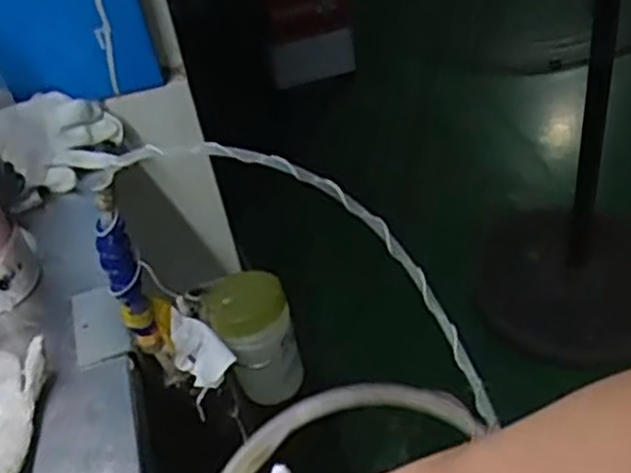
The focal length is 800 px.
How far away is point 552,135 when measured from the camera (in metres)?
2.63

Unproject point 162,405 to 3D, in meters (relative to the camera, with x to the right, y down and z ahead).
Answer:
(-0.145, 0.160, 0.779)

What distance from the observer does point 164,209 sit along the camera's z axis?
1122mm

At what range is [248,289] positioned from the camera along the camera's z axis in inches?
30.54

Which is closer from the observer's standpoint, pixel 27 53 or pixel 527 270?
pixel 27 53

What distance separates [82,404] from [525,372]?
43.67 inches

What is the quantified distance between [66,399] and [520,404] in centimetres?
111.4

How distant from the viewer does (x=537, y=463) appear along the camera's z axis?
0.33 meters

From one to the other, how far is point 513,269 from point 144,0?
975 mm

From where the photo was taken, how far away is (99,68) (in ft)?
3.14

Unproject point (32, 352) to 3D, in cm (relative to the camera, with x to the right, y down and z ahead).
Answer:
(-23.5, 9.6, 69.0)

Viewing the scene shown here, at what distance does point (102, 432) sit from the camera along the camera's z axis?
25.78 inches

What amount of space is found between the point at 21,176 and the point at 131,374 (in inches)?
10.88

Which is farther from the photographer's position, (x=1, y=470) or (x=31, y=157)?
(x=31, y=157)

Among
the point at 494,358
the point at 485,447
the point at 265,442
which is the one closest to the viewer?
the point at 265,442

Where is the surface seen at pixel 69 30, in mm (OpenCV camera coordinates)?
(-279, -235, 924)

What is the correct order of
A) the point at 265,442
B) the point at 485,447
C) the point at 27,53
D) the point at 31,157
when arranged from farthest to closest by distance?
the point at 27,53 → the point at 31,157 → the point at 485,447 → the point at 265,442

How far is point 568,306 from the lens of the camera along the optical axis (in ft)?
5.47

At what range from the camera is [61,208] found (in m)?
0.87

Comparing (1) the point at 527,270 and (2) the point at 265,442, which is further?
(1) the point at 527,270

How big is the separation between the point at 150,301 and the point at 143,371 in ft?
0.27

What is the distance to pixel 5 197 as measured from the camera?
33.19 inches

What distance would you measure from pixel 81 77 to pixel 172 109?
0.11m
